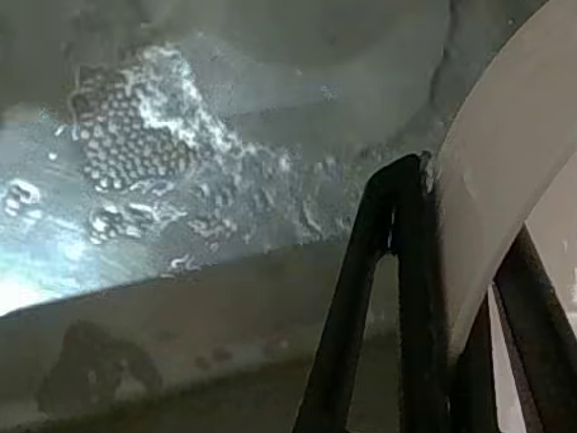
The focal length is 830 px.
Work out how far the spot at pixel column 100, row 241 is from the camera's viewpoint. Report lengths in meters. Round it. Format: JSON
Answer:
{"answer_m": 0.38}
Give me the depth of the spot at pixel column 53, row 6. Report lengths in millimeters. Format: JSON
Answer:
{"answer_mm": 365}
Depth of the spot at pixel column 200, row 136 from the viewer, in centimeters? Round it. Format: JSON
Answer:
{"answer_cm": 39}
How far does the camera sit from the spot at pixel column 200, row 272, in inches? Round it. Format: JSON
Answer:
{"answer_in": 16}
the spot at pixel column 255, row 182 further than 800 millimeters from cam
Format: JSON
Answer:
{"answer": false}
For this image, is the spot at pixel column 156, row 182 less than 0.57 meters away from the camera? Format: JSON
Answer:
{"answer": true}
